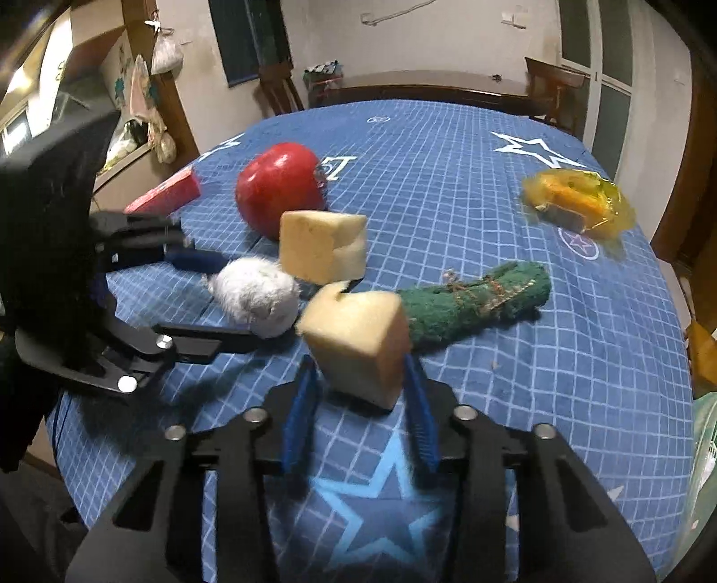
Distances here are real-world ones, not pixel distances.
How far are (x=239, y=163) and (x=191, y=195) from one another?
101mm

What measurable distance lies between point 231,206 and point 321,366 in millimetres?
233

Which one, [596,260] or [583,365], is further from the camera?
[596,260]

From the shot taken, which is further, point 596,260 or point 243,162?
point 243,162

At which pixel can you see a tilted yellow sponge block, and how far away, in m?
[359, 341], 0.088 m

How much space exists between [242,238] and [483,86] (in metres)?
1.074

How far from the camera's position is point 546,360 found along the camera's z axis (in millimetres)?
113

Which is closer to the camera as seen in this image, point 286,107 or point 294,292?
point 294,292

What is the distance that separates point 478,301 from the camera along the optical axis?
0.413ft

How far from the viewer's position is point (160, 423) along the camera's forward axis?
114 millimetres

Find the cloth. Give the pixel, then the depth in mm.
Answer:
(256, 296), 129 mm

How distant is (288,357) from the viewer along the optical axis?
0.449 feet

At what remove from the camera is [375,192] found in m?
0.237

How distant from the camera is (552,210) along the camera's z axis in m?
0.174

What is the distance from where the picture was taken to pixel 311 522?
83 mm

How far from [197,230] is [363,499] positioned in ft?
0.906

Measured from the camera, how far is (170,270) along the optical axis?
20.5cm

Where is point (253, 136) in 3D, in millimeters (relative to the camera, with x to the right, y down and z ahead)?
(-229, -338, 475)

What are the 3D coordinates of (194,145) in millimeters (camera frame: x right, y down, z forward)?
(-845, -765, 1041)
